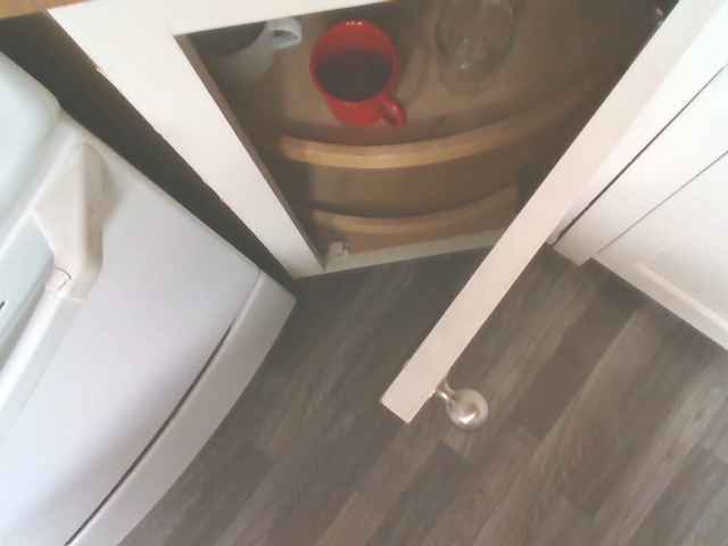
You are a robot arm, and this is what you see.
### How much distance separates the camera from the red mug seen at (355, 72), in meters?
0.741 meters.

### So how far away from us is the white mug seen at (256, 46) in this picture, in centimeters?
70.5 centimeters.

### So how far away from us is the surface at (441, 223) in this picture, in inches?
43.3 inches.

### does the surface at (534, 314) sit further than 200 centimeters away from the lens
No.

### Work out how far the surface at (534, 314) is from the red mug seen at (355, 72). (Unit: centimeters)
57.7 centimeters.

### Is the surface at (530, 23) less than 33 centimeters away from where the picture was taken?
No.

